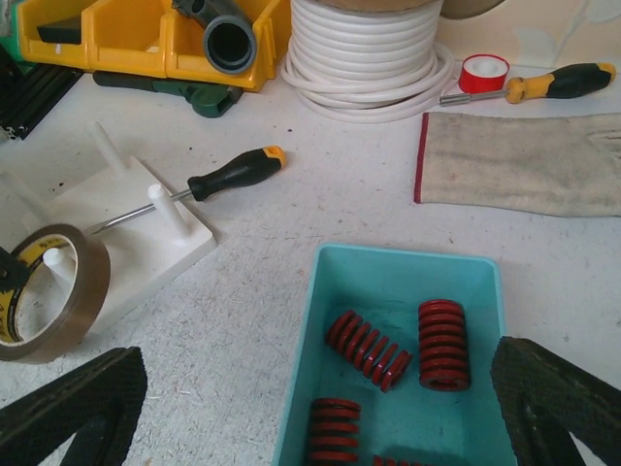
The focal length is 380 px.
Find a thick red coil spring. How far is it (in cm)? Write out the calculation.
Position in the image: (352, 337)
Edges: (336, 320), (400, 376)
Span in pixels = √((400 - 336)² + (376 - 320)²) = 85 px
Actual span ≈ 5.2 cm
Depth = focal length × actual span / span in pixels = 380 × 5.2 / 85 = 23.2 cm
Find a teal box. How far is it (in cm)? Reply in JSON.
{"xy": [412, 422], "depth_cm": 23.3}
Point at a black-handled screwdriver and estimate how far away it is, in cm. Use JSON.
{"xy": [253, 165], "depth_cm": 35.1}
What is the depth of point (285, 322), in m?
0.28
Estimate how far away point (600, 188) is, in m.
0.30
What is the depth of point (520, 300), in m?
0.28
